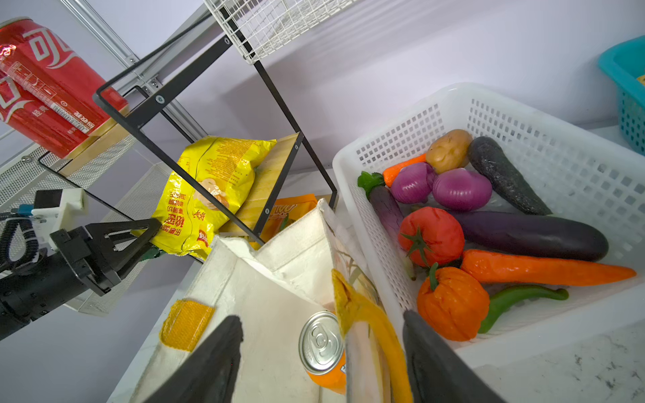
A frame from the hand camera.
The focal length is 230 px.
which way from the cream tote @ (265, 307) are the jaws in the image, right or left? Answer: right
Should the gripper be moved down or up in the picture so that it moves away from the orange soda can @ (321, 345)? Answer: up
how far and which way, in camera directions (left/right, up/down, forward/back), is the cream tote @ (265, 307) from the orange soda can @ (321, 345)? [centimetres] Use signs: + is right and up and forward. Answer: [-6.2, 2.7, 2.0]
